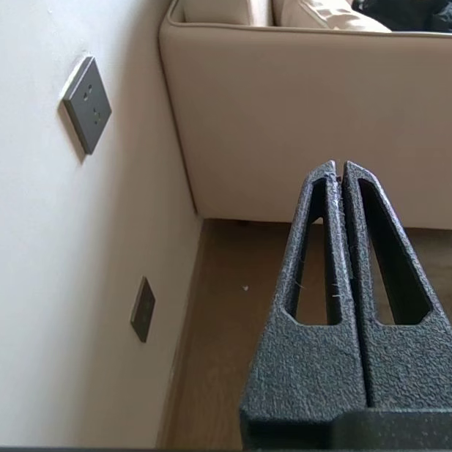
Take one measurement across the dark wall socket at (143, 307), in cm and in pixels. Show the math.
Real size ≈ 8.5 cm
Opposite edges: (137, 334), (149, 285)
Apparent size = √((149 − 137)² + (334 − 285)²) = 50 px
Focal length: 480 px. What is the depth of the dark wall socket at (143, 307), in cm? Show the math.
Depth = focal length × real size / apparent size = 480 × 8.5 / 50 = 81.6 cm
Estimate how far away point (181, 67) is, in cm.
84.6
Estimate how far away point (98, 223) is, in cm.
60.6
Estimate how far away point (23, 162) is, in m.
0.435
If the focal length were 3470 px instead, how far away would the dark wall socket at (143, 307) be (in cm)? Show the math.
Depth = focal length × real size / apparent size = 3470 × 8.5 / 50 = 589.9 cm
